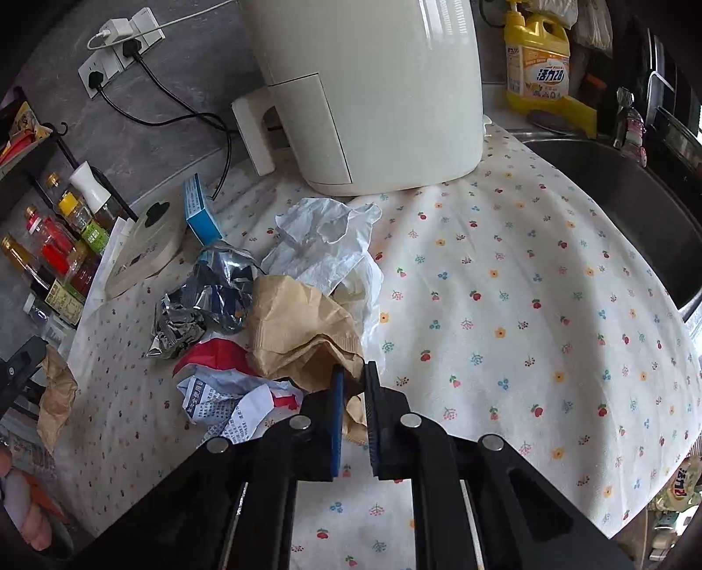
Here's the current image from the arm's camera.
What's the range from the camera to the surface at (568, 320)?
About 0.134 meters
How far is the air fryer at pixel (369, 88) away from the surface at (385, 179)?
About 0.089 meters
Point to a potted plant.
I can't see the potted plant here.
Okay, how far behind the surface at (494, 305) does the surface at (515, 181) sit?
About 0.045 meters
